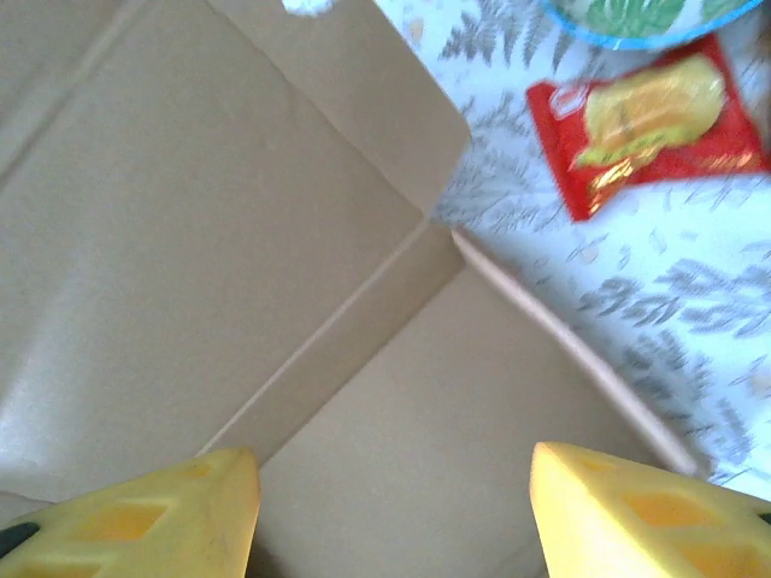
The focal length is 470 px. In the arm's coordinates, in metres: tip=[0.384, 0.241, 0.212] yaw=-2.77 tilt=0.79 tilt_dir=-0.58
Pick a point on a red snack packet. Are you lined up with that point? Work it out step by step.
Red snack packet: at (651, 121)
Spot straight below the gripper: (571, 404)
Offset right in the image ≈ 0.055 m
Offset up in the image ≈ 0.139 m
Image right, in the arm's axes = (cos(yaw), sin(yaw)) = (cos(-2.77), sin(-2.77)) = (-0.932, -0.363)
Image up, in the arm's axes = (-sin(yaw), cos(yaw)) = (0.363, -0.932)
Move = offset right × image right + offset up × image up = 0.055 × (-0.932, -0.363) + 0.139 × (0.363, -0.932) = (-0.001, -0.150) m
Goal = tip + move = (0.384, 0.241) + (-0.001, -0.150) = (0.383, 0.091) m
Distance to move = √((-0.001)² + (-0.150)²) = 0.150 m
Lined up (within 0.02 m)? 0.150 ≥ 0.02, so no
